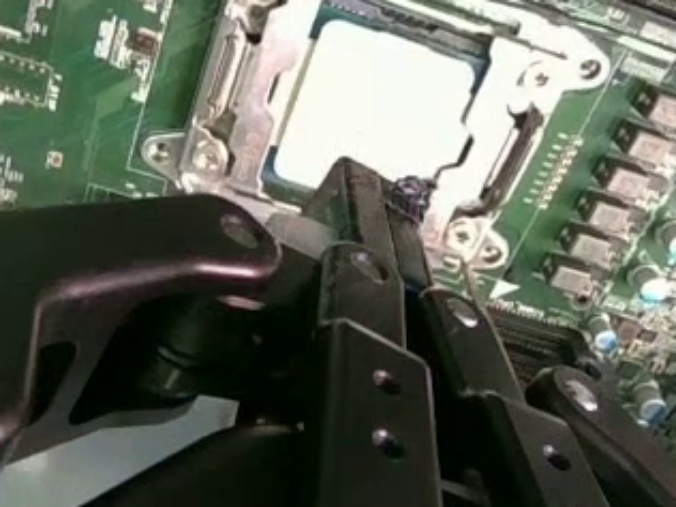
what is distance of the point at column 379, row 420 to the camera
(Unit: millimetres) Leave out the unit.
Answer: 86
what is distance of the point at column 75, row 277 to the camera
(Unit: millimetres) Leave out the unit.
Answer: 86
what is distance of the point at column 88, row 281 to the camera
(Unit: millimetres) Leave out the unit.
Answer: 87
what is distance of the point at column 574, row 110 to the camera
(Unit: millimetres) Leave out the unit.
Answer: 216
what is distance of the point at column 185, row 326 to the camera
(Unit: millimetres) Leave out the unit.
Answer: 103
